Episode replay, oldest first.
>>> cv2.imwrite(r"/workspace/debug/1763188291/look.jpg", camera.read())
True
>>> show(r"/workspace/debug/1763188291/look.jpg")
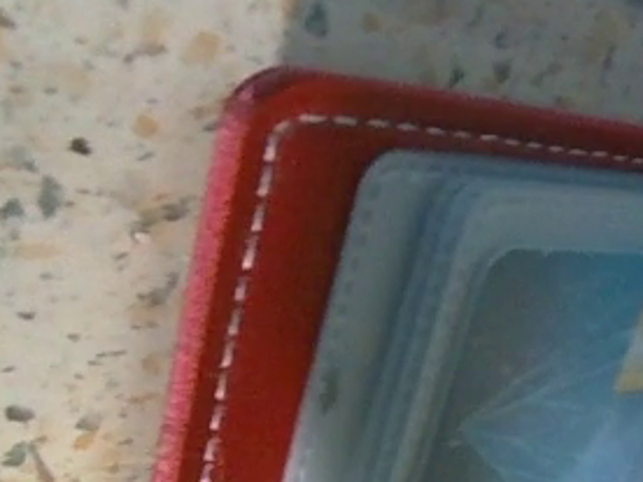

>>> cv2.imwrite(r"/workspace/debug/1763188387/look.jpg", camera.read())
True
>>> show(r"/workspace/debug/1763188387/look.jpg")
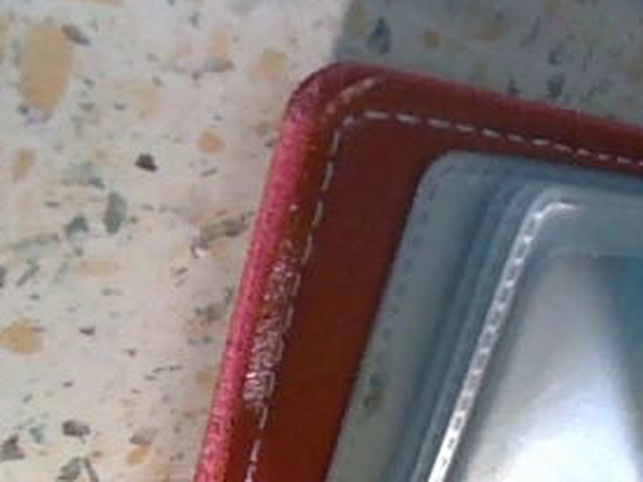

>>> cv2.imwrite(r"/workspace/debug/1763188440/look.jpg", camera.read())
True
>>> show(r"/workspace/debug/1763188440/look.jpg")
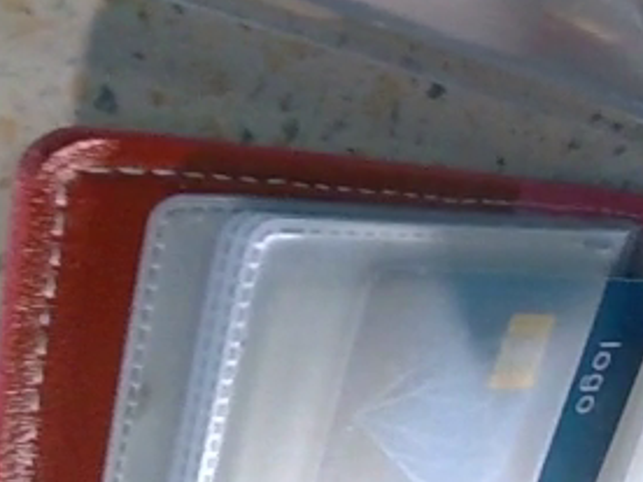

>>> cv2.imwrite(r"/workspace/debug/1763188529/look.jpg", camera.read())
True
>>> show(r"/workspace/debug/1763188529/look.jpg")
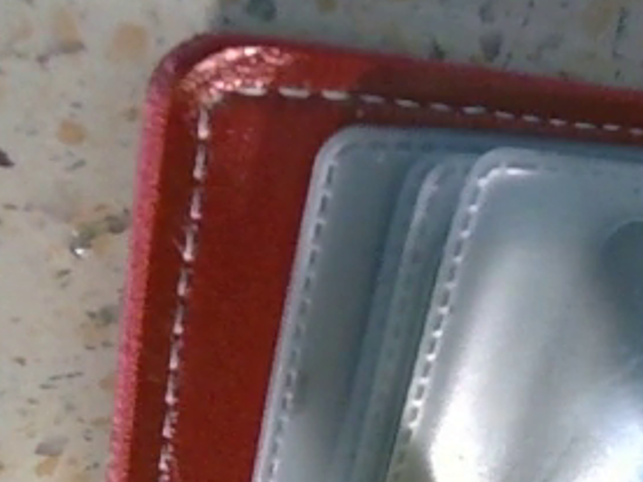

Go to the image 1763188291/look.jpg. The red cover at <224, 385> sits 7.4cm from the camera.
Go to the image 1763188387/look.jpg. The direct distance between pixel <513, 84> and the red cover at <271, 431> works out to 3.6cm.
